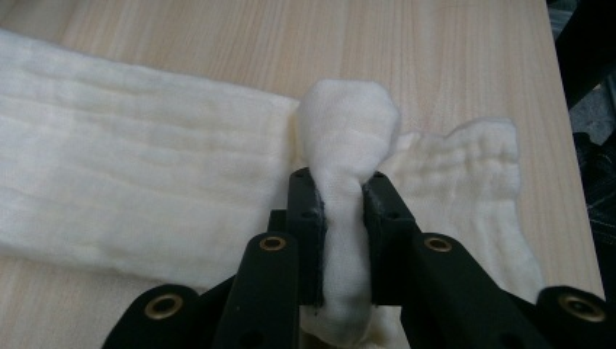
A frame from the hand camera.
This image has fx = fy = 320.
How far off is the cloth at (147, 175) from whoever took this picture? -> 11.6 cm.
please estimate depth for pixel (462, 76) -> 14.6 cm or so.
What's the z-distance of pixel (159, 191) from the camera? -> Roughly 11.4 cm.
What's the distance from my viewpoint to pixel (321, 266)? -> I'd estimate 8.3 cm.
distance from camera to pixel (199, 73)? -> I'd estimate 13.3 cm.
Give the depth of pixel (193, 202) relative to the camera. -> I'd say 11.4 cm.
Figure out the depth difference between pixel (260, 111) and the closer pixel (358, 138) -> About 2.9 cm further away.
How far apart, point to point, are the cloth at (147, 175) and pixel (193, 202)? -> That's roughly 2.1 cm.
